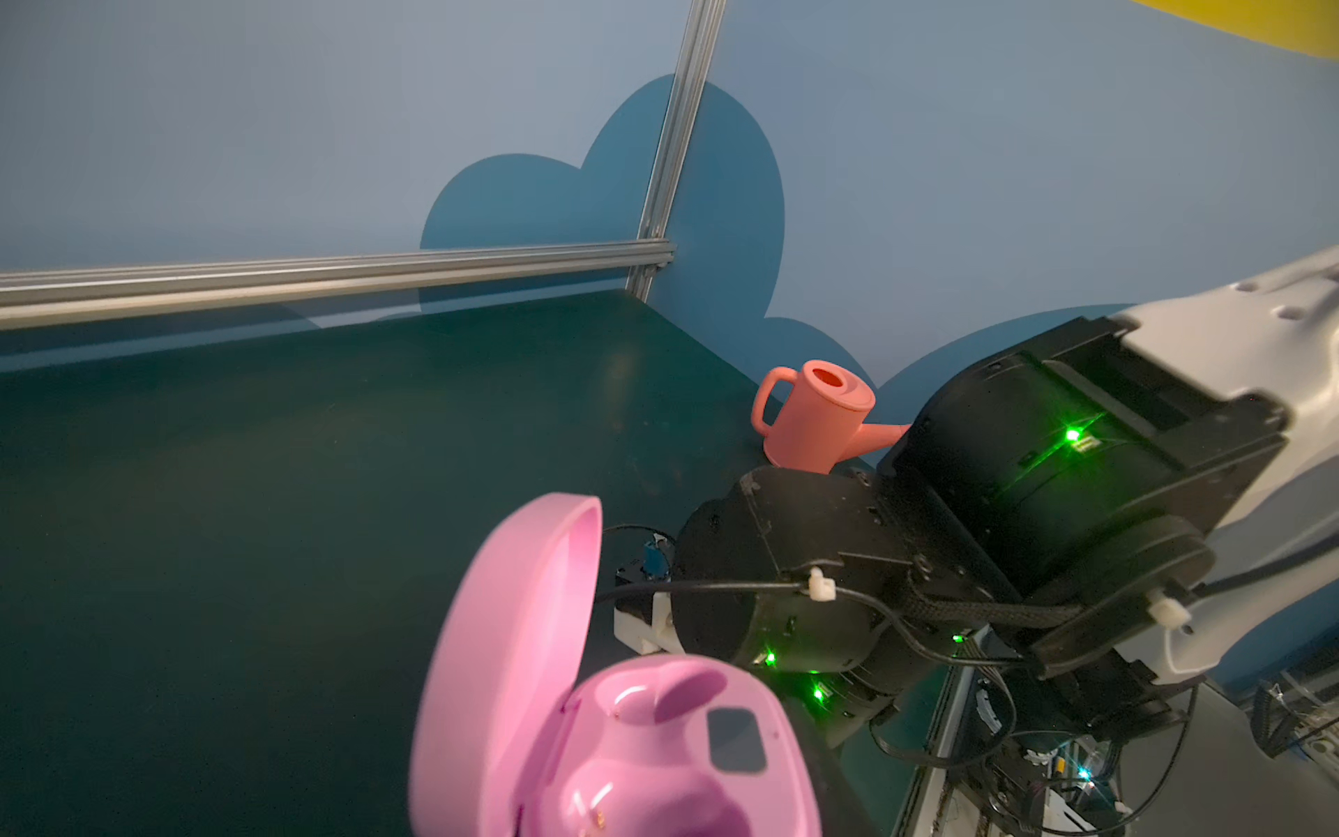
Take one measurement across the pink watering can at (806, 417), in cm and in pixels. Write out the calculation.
Real size ≈ 13.3 cm
Edges: (764, 436), (871, 390)
Apparent size = √((871 - 764)² + (436 - 390)²) = 116 px
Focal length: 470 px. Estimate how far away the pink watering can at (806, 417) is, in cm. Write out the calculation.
Distance from the camera = focal length · real size / apparent size = 470 · 13.3 / 116 = 53.9 cm
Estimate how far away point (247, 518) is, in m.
0.350
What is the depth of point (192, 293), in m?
0.415
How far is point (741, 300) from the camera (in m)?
0.744
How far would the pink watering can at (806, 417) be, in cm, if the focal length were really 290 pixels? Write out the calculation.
Distance from the camera = focal length · real size / apparent size = 290 · 13.3 / 116 = 33.2 cm
